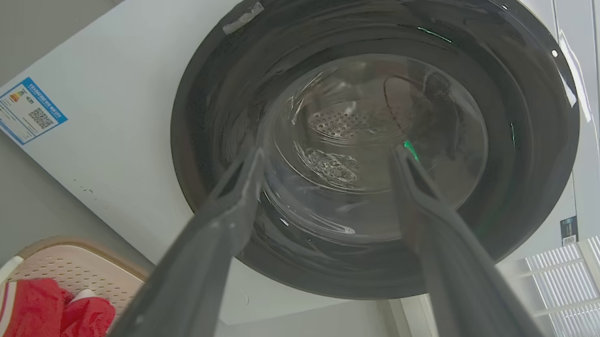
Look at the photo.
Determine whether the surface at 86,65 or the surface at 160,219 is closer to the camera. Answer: The surface at 86,65.
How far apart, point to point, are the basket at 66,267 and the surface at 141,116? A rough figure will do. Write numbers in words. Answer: Twenty-two centimetres.
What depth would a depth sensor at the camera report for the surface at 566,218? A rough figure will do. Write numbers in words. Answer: Forty-nine centimetres.
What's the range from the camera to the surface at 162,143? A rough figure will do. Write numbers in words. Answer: Forty-six centimetres.
